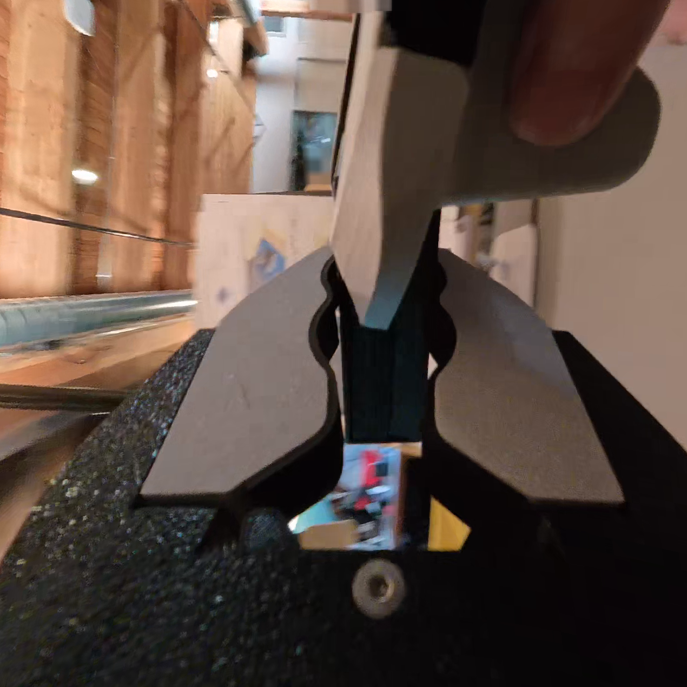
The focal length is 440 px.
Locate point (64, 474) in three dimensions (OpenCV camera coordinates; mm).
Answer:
(-41, 18, 73)

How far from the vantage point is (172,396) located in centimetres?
8.3

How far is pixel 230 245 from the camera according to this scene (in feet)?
2.164

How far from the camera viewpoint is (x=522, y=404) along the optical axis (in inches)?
2.97

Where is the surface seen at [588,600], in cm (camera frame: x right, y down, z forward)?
(2.8, 2.8, 5.0)

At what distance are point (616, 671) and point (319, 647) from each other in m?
0.030

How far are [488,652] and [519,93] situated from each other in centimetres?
7.7

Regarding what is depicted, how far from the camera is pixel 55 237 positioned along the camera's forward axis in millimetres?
3215

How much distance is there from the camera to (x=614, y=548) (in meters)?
0.057

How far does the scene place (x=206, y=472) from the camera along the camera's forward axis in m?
0.070

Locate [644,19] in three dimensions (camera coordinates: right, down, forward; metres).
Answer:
(0.046, -0.050, 0.056)

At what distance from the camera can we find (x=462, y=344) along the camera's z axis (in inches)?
3.46

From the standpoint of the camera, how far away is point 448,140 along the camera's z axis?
2.57 inches

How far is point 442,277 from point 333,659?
8.1 centimetres

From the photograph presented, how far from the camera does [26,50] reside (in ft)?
9.894
